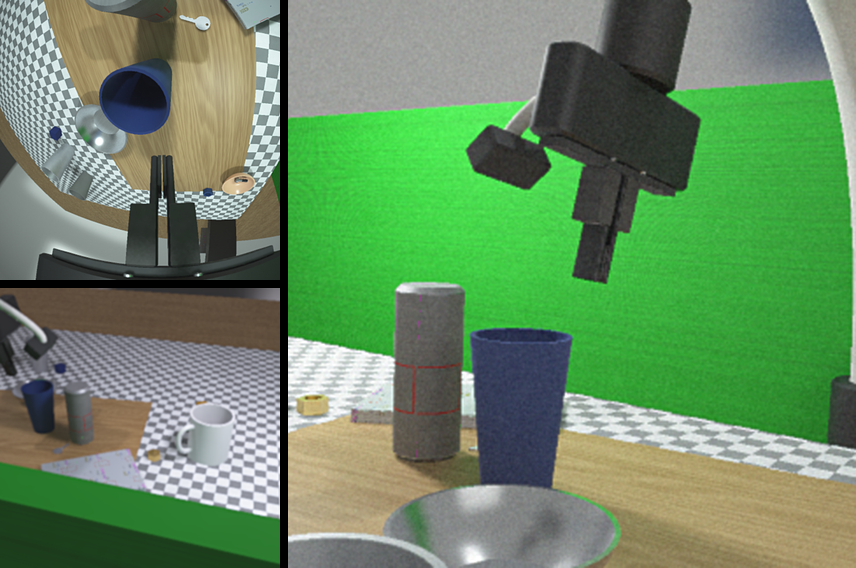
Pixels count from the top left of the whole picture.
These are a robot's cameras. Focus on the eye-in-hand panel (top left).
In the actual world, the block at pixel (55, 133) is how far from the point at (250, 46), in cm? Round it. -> 45 cm.
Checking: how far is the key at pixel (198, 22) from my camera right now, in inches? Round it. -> 6 in.
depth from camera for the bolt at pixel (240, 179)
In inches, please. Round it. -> 11 in.
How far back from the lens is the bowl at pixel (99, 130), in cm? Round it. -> 32 cm.
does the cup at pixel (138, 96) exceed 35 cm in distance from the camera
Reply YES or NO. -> NO.
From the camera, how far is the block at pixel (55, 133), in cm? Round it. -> 36 cm.
